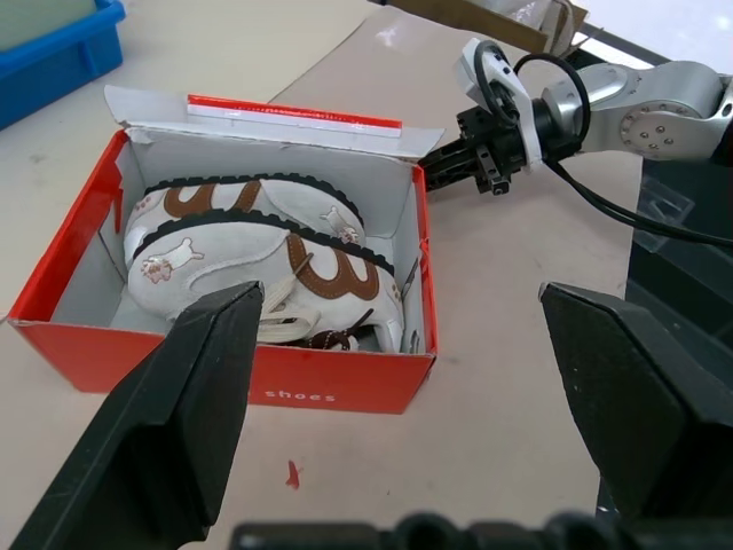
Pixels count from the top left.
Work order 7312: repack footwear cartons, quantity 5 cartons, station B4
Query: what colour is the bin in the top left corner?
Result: The bin is blue.
Query: What is the Euclidean distance between the shoes seen at <262, 262> and the spot at pixel <569, 390>?
Result: 18.4 centimeters
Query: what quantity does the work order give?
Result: 5 cartons
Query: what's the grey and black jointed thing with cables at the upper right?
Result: a robot arm
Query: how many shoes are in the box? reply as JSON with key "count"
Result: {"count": 2}
